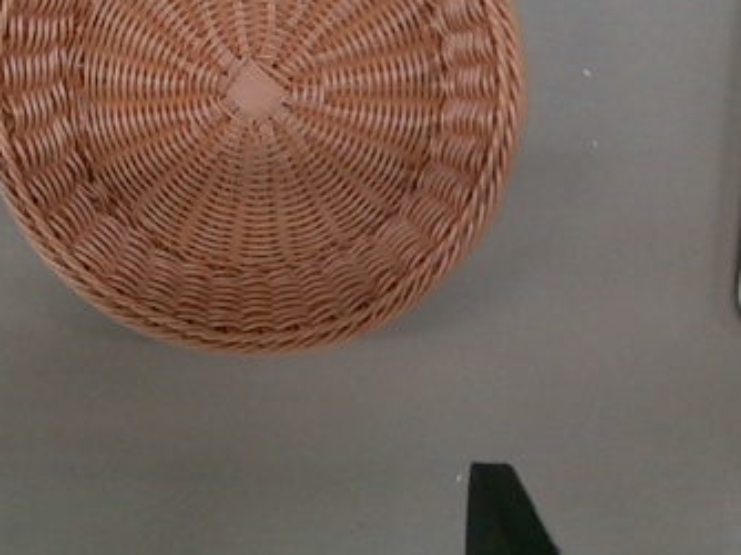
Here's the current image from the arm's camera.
How far am I from the basket near (x=247, y=72), measured at the fingertips? The gap from the gripper tips to the basket near (x=247, y=72) is around 36.2cm.
